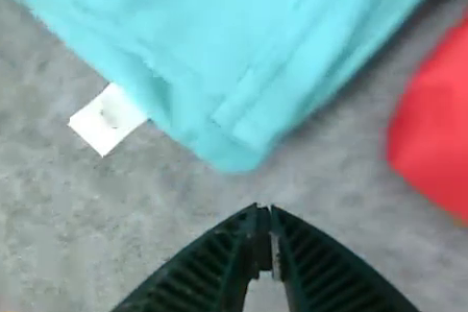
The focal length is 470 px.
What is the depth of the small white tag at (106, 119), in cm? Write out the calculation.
Real span ≈ 1.7 cm
Edges: (90, 101), (123, 139)
Apparent span = √((123 − 90)² + (139 − 101)²) = 50 px
Distance from the camera = focal length × real span / apparent span = 470 × 1.7 / 50 = 16.0 cm
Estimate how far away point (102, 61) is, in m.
0.150
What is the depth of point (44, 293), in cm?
20.9
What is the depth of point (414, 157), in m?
0.138
